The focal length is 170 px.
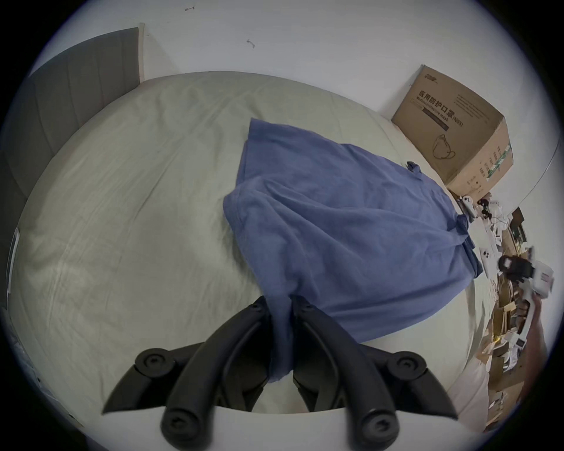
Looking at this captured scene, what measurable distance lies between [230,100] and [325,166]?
11.78 inches

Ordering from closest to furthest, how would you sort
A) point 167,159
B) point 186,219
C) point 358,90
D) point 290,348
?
point 290,348
point 186,219
point 167,159
point 358,90

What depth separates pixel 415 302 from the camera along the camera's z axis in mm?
154

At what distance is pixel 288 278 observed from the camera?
13.2 cm

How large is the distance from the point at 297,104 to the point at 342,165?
28.0 centimetres

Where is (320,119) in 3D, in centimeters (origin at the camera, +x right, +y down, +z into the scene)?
(9.6, -26.8, 35.6)

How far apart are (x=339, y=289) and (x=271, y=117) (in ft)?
1.089

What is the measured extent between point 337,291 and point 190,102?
0.470 meters

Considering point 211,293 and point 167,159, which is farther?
point 167,159

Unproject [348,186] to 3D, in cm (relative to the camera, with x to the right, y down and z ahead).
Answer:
(9.3, -5.7, 22.0)

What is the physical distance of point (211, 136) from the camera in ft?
0.724

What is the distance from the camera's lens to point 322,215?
0.175 m

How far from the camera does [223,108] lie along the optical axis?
284 mm

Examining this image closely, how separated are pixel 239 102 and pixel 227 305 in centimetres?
40.8

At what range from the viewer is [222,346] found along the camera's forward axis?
54 mm

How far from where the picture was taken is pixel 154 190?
15.3 centimetres

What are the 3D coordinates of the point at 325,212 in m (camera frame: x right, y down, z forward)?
(0.047, -0.015, 0.177)

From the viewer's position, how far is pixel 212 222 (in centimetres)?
15.3

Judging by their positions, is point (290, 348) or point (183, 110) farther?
point (183, 110)

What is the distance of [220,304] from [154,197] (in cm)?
13.6

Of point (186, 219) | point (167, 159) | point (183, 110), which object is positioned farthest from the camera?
point (183, 110)

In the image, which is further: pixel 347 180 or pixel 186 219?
pixel 347 180

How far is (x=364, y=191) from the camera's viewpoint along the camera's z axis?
225 mm
